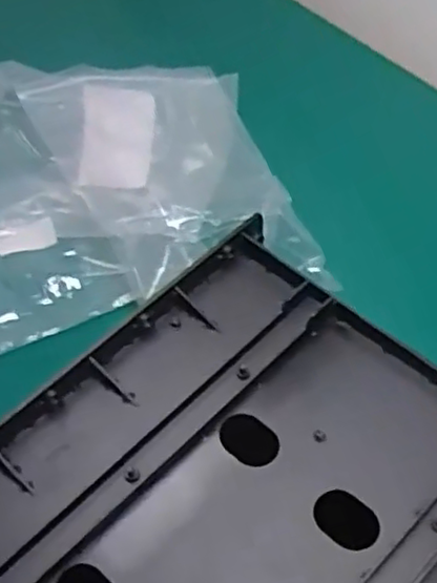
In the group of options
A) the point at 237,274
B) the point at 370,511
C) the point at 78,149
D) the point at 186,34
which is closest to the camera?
the point at 370,511

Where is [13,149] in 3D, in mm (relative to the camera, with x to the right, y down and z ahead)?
(-177, -120, 638)

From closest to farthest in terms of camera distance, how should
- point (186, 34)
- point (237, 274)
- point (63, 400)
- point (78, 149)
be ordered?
point (63, 400)
point (237, 274)
point (78, 149)
point (186, 34)

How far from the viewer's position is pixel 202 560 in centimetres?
34.1

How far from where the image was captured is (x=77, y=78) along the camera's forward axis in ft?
2.009

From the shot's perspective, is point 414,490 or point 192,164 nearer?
point 414,490

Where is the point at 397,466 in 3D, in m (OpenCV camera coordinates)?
(0.093, 0.091, 0.364)

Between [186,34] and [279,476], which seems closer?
[279,476]

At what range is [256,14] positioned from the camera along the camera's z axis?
2.784 ft

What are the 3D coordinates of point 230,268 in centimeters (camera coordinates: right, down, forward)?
(0.8, -1.4, 45.5)

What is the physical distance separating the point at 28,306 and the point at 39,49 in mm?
509

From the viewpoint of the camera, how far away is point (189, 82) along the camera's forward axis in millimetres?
654

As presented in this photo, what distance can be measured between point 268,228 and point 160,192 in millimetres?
167

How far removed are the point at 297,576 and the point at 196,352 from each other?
0.142m

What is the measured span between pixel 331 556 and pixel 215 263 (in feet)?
0.633

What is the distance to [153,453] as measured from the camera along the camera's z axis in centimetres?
37.6

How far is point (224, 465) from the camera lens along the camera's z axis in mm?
376

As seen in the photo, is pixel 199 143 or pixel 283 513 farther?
pixel 199 143

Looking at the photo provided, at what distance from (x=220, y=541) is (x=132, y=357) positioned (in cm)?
12.3

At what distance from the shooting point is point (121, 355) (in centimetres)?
42.4

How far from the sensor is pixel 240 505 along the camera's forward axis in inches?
14.11

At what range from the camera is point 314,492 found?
359 millimetres

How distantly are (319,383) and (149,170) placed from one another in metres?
0.295
